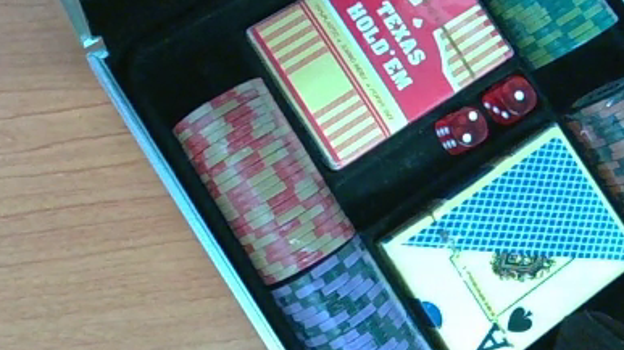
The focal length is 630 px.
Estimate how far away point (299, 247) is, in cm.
21.9
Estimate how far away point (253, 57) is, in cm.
25.0
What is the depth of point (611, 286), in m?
0.251
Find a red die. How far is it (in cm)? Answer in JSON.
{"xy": [461, 129], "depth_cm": 26.3}
